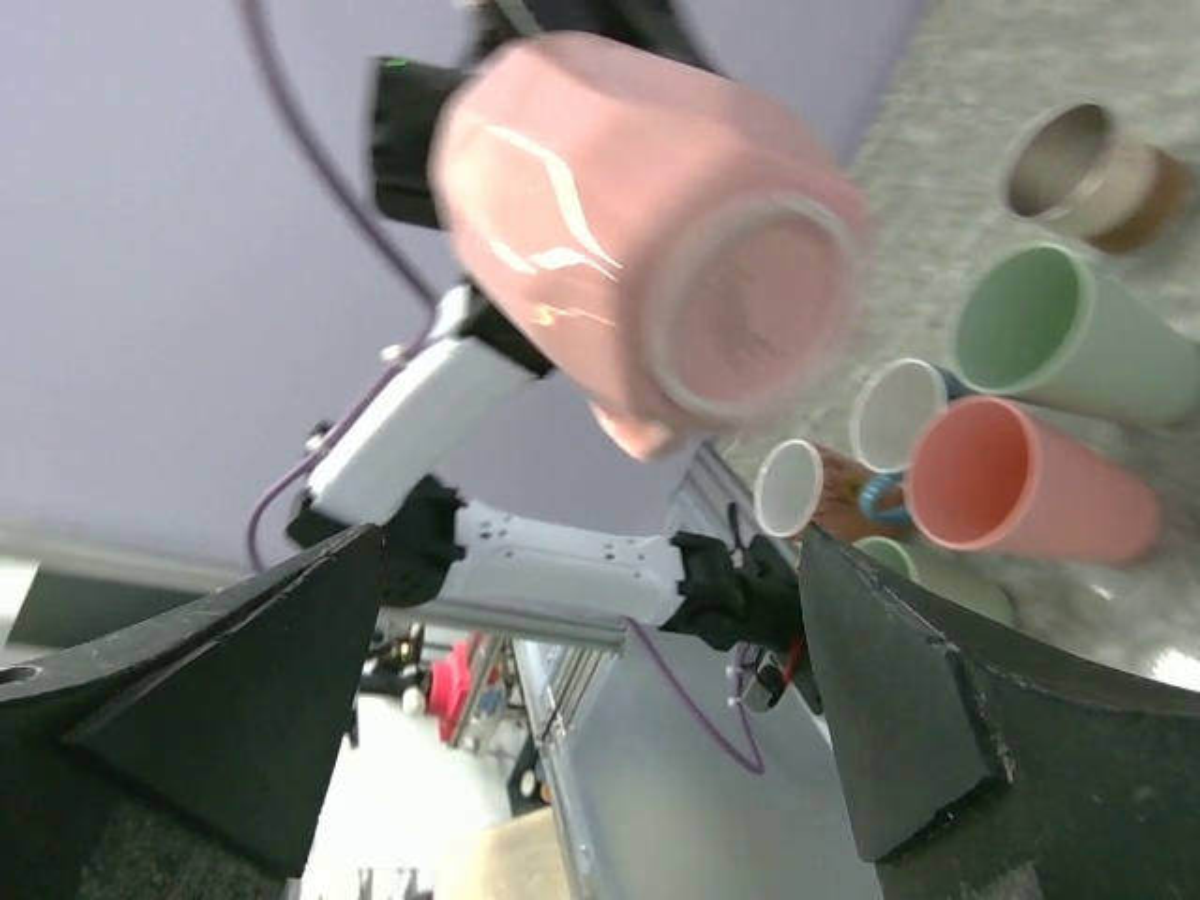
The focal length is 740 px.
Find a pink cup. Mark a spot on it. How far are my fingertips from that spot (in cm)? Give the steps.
Where the fingertips would meet: at (587, 537), depth ≈ 14.9 cm
Pink cup: at (1002, 482), depth ≈ 45.1 cm
Forward = object depth − fingertip depth = 45.1 − 14.9 = 30.2 cm
Right of the fingertips ≈ 24.5 cm
Down from the fingertips ≈ 0.4 cm
Straight-line distance = √(forward² + right² + down²) = √(30.2² + 24.5² + 0.4²) = 38.9 cm
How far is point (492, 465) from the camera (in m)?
0.884
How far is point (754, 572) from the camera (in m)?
0.751
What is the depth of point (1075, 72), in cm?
56.5
